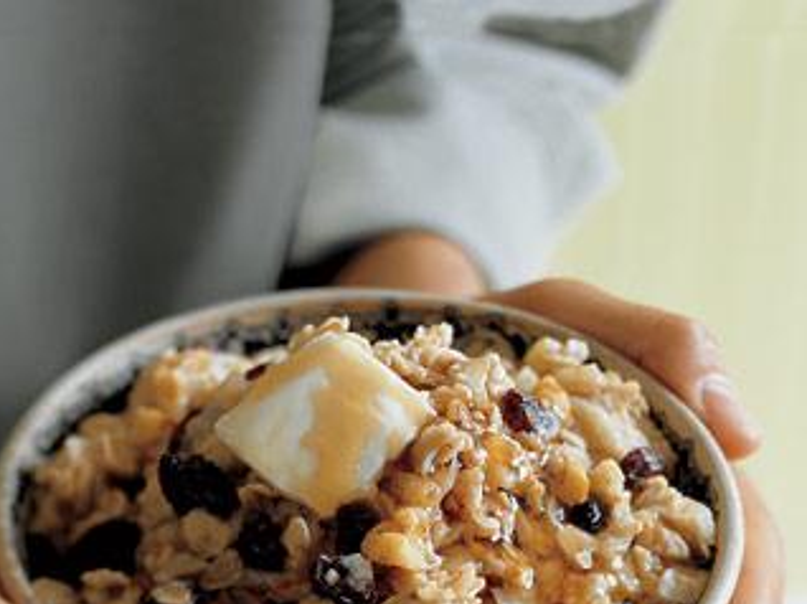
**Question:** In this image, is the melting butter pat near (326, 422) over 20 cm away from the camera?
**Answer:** Yep

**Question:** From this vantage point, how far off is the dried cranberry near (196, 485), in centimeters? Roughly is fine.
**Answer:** 51 cm

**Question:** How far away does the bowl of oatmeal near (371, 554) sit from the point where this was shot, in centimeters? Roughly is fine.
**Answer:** 48 cm

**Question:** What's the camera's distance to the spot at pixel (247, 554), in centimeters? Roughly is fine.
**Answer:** 50 cm

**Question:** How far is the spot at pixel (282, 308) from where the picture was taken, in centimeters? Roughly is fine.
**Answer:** 58 cm

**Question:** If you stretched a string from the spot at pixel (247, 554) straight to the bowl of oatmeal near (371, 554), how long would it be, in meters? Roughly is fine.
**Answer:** 0.03 m

